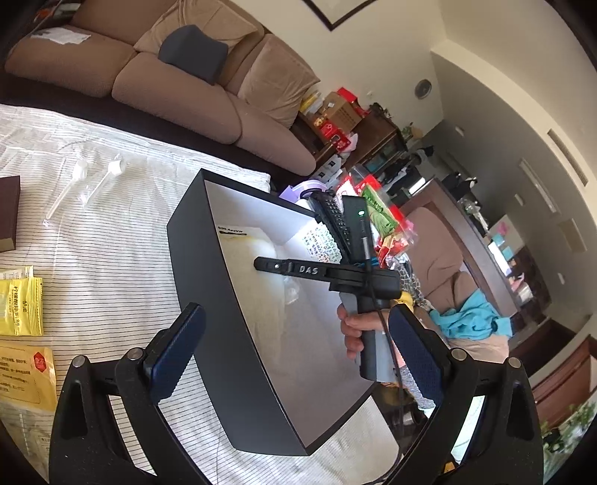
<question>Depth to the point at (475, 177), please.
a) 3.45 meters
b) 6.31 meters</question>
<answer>a)</answer>
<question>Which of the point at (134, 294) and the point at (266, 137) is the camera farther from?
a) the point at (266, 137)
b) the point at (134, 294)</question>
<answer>a)</answer>
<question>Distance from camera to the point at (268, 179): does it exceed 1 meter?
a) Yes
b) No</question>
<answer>b)</answer>
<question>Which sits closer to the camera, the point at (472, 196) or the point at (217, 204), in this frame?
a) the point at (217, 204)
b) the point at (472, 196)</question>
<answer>a)</answer>
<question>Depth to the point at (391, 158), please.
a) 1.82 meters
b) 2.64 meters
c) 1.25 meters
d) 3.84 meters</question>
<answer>b)</answer>
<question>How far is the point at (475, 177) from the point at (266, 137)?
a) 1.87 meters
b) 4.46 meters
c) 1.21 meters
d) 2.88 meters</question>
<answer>b)</answer>
